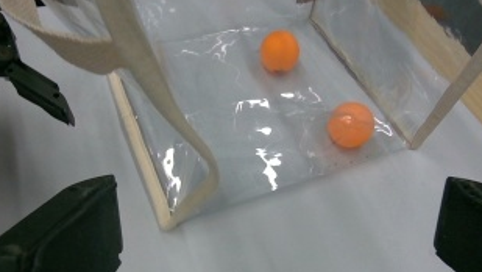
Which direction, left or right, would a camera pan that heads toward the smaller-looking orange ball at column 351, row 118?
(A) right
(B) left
(A)
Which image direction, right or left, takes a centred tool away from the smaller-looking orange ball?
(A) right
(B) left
(B)
